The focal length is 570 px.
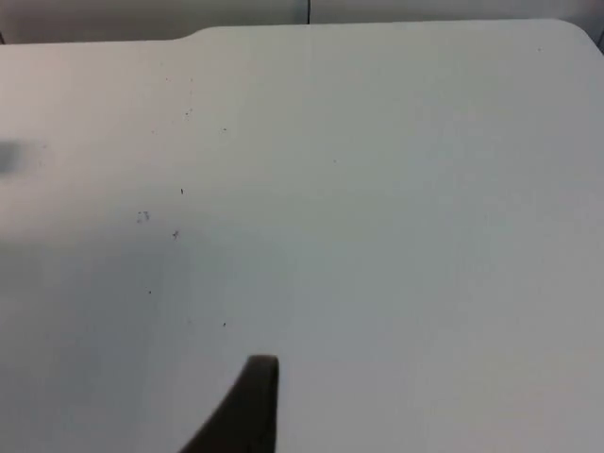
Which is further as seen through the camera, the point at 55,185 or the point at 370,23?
the point at 370,23

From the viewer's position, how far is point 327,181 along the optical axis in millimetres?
553

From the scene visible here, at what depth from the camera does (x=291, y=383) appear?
41.5cm

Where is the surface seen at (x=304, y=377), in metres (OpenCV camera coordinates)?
(0.002, 0.098, 0.419)

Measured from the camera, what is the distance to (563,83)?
661 millimetres

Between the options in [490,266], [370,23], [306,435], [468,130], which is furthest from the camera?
[370,23]

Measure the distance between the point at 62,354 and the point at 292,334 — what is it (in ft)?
0.559

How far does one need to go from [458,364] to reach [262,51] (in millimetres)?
452

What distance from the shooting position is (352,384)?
1.361 feet

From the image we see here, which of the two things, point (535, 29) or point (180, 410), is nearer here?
point (180, 410)

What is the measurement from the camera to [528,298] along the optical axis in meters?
0.465

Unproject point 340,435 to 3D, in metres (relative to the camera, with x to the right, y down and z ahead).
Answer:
(0.027, 0.130, 0.391)

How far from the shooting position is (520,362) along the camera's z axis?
427 mm

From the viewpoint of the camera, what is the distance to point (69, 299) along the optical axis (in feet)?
1.515

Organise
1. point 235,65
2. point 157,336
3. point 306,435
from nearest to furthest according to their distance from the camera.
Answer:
point 306,435 → point 157,336 → point 235,65

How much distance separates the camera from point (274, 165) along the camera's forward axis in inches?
22.32

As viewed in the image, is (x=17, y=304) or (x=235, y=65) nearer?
(x=17, y=304)

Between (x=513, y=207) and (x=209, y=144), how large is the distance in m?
0.301

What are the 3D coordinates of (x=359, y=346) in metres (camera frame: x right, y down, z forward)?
(0.044, 0.079, 0.435)

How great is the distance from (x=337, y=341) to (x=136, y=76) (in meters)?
0.408

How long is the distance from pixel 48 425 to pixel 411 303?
278 millimetres

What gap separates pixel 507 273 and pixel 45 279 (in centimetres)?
38.0

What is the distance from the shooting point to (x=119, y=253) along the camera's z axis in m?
0.493
